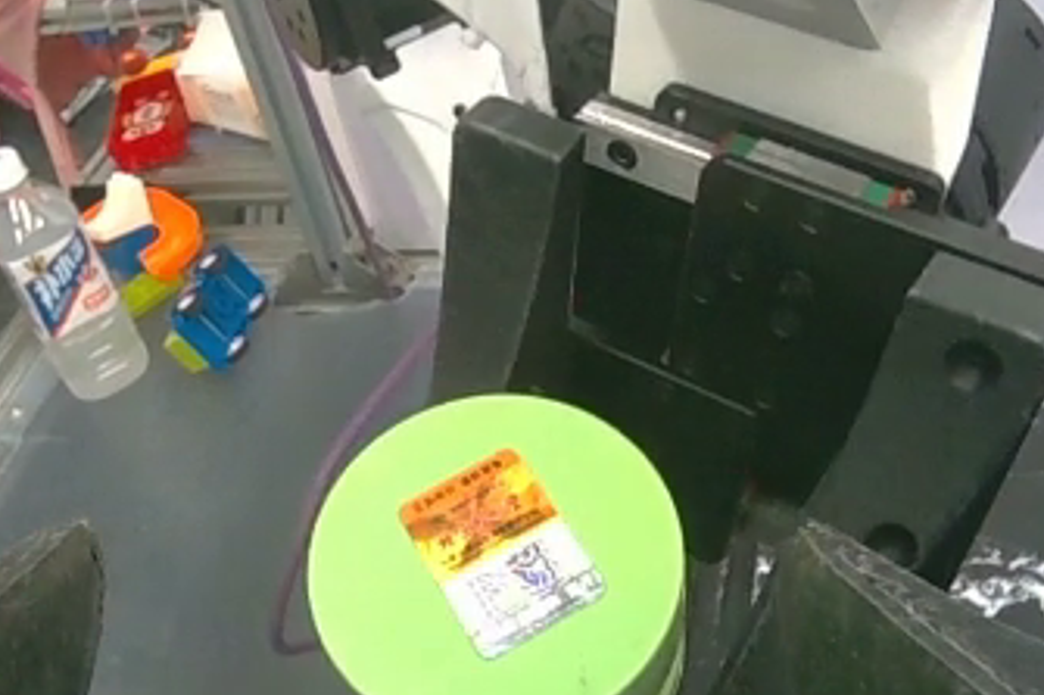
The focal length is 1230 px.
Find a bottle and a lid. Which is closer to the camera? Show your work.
Bottle: at (32, 232), depth ≈ 83.3 cm
Lid: at (497, 506), depth ≈ 16.2 cm
Compare the depths: 16.2 < 83.3
Closer to the camera: lid
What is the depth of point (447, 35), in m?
0.527
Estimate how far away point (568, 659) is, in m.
0.150
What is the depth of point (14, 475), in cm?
88.7
